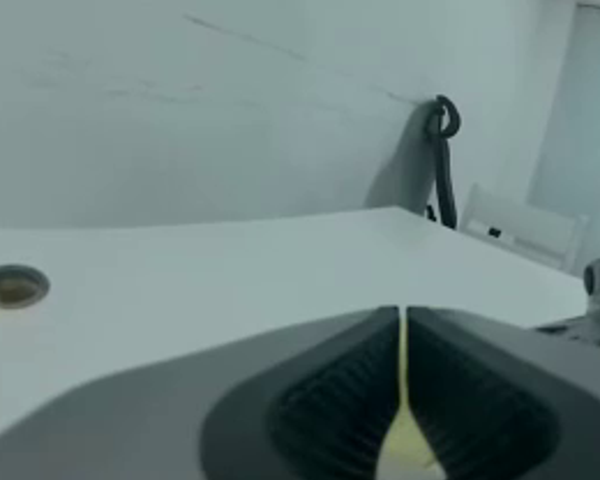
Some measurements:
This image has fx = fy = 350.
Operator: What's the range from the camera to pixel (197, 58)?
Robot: 65.0 centimetres.
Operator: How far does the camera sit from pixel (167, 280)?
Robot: 38.7 centimetres.
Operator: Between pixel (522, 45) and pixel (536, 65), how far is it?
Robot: 32.8 centimetres.
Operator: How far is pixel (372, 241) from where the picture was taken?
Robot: 61.7 centimetres.
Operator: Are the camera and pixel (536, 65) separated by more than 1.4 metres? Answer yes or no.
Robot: Yes.
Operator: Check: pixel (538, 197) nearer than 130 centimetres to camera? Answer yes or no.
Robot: No.
